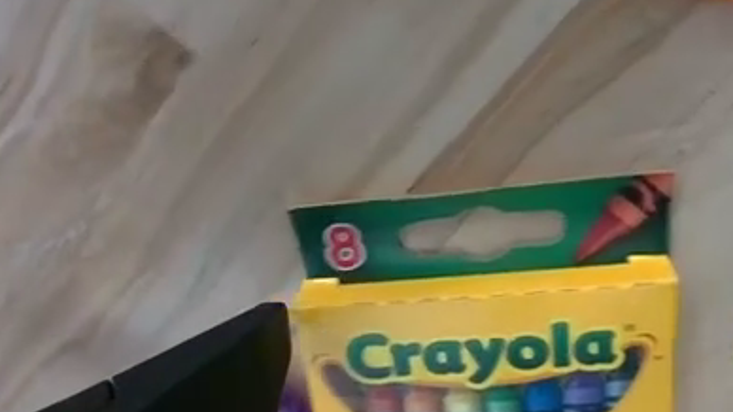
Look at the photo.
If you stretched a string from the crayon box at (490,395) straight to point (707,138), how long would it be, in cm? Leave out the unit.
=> 6.4
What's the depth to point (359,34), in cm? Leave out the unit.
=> 10.9
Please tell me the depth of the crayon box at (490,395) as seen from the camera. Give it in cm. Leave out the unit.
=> 11.7
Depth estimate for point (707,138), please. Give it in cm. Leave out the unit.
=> 10.4
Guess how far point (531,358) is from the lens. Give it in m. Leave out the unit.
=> 0.113
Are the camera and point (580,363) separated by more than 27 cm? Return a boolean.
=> False
